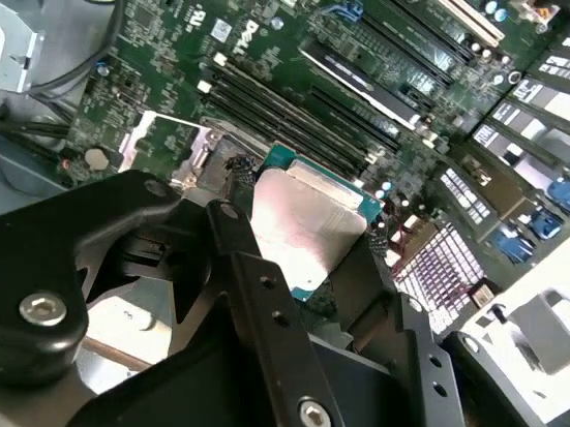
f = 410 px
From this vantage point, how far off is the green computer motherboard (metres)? 0.257 m
